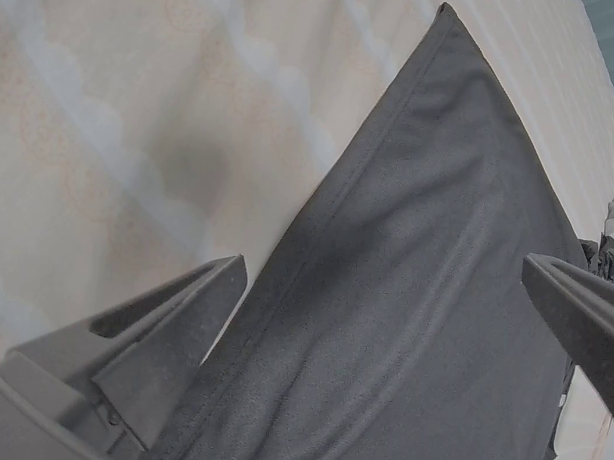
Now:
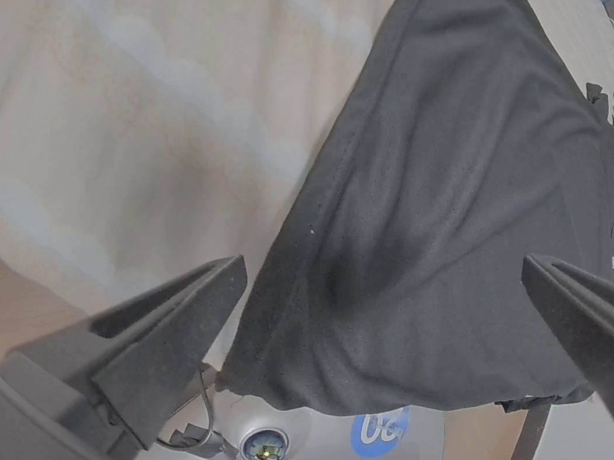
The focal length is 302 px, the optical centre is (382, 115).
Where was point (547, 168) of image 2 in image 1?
[489, 346]
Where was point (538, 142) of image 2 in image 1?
[485, 319]
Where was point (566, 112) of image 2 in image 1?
hidden
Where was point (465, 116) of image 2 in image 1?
[375, 330]
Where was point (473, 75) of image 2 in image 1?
[406, 270]
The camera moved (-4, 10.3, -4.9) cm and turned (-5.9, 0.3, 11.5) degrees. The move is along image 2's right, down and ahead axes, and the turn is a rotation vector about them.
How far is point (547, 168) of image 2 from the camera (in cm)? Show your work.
Same point in image 1: (489, 346)
Lens distortion: too large to triangulate
Depth ≈ 28.5 cm
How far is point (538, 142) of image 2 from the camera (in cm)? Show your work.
Same point in image 1: (485, 319)
Lens distortion: too large to triangulate
Depth ≈ 28.4 cm
